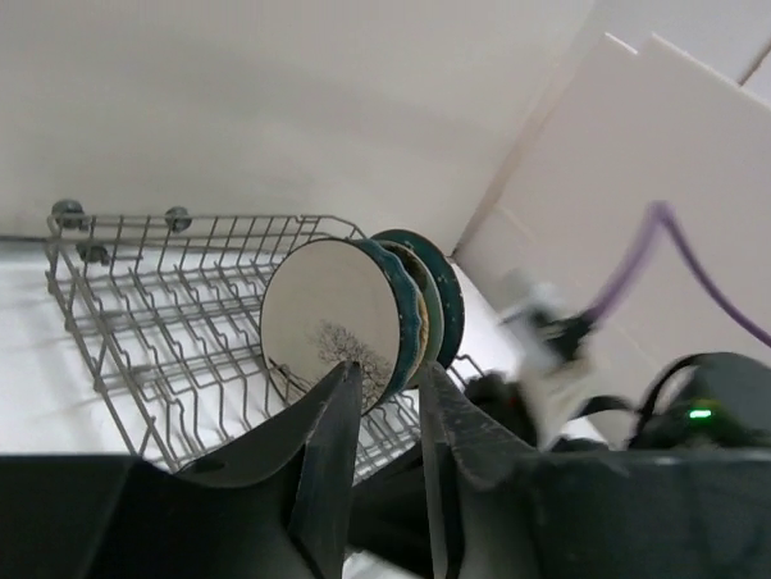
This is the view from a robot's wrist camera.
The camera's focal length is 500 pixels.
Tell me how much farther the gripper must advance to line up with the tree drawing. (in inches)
10.1
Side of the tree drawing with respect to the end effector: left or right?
left
